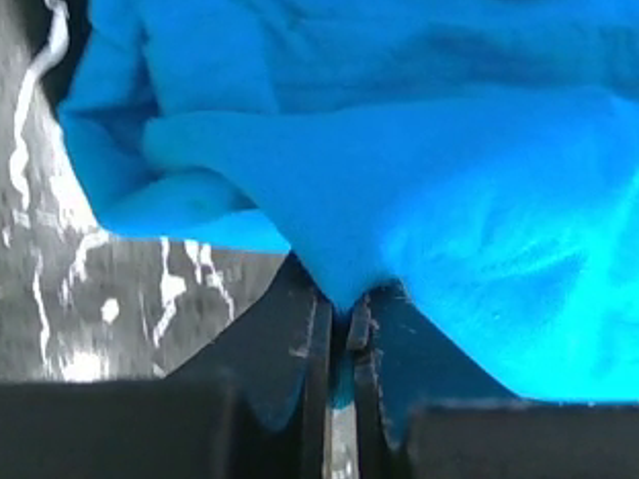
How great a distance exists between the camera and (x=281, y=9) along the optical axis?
21.0 cm

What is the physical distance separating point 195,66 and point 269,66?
0.02m

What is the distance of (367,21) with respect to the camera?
0.21 m

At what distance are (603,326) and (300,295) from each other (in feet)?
0.37

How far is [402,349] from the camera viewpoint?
0.301 ft

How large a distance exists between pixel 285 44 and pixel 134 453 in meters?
0.18

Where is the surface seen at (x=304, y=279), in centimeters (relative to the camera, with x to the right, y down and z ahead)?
(-0.2, 0.6, 11.8)

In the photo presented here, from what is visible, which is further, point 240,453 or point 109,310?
point 109,310

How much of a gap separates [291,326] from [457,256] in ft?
0.25

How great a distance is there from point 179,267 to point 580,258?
0.440ft

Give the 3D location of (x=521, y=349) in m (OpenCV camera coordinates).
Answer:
(0.047, 0.025, 0.188)

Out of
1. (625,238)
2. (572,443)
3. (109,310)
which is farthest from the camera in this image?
(109,310)

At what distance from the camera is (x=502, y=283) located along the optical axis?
18.0cm

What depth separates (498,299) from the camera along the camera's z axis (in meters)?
0.18

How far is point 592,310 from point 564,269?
0.047 feet

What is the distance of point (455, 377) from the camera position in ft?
0.27

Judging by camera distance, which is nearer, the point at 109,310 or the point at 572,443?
the point at 572,443

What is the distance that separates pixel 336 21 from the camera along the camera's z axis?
0.21 meters

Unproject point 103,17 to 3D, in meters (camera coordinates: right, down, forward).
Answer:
(-0.056, -0.057, 0.203)

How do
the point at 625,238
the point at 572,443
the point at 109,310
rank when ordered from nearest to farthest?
1. the point at 572,443
2. the point at 625,238
3. the point at 109,310

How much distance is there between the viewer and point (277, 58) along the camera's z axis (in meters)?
0.21

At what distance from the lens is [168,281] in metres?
0.27
